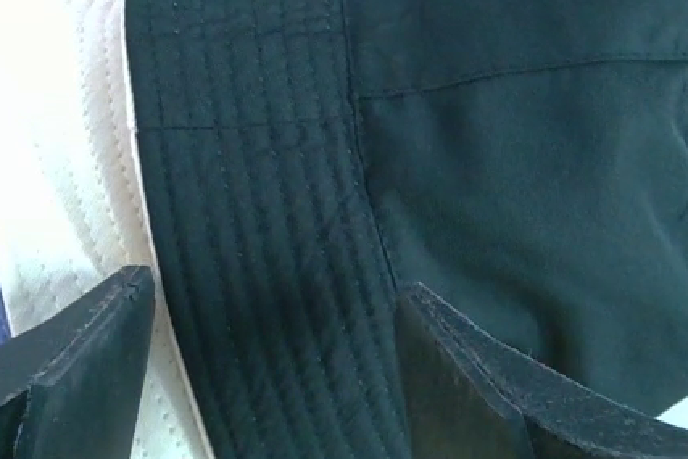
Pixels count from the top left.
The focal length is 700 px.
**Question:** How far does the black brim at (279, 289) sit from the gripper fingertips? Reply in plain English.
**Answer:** The black brim at (279, 289) is 9 millimeters away.

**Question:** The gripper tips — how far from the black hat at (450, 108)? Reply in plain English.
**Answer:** 61 millimeters away.

